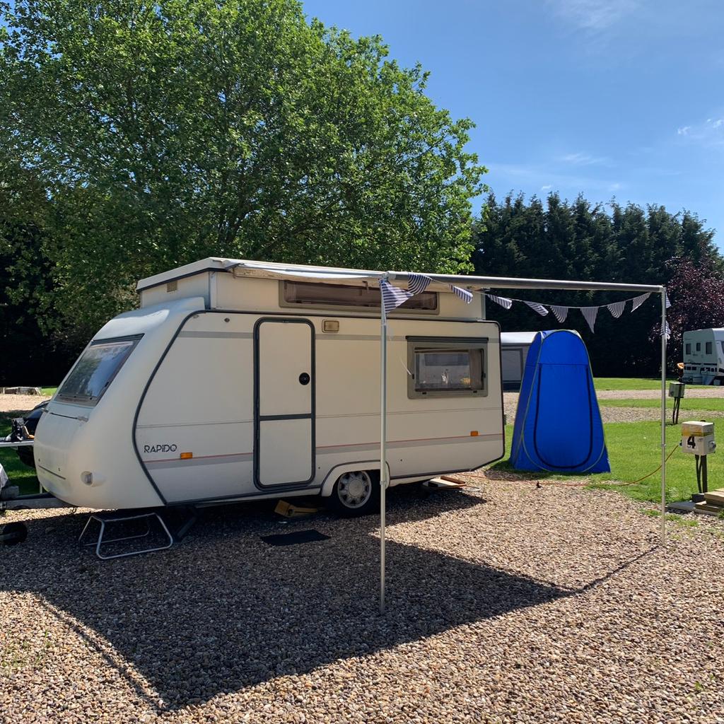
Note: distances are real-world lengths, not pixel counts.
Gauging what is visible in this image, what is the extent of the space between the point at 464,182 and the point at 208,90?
670 centimetres

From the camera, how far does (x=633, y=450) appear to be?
11.3 meters

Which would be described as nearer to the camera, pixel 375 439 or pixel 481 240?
pixel 375 439

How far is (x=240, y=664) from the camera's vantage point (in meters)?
3.74

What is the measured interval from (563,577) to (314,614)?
2017 millimetres

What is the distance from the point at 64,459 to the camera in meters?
5.72

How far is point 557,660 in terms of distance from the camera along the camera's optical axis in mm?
3764

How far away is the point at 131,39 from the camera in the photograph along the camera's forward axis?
13867 millimetres

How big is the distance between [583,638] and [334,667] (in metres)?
1.55

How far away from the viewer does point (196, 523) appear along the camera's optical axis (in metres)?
6.81

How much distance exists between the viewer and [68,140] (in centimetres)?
1356

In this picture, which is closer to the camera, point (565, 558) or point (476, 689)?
point (476, 689)

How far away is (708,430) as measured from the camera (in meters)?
7.02

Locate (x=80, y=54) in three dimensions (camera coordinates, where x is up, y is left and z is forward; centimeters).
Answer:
(635, 579, 1370)

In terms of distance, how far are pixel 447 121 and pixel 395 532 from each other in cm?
1325

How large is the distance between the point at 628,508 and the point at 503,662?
4264 mm

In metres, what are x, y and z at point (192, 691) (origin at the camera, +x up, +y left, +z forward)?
(-1.71, 0.88, 3.45)

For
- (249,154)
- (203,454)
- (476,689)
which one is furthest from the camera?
(249,154)

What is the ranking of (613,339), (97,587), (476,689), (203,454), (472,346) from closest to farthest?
(476,689), (97,587), (203,454), (472,346), (613,339)

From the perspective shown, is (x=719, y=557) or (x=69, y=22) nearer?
(x=719, y=557)

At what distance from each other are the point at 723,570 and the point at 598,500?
255cm

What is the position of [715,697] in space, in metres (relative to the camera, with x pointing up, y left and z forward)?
(-1.71, -1.80, 3.39)

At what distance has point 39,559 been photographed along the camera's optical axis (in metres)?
5.68
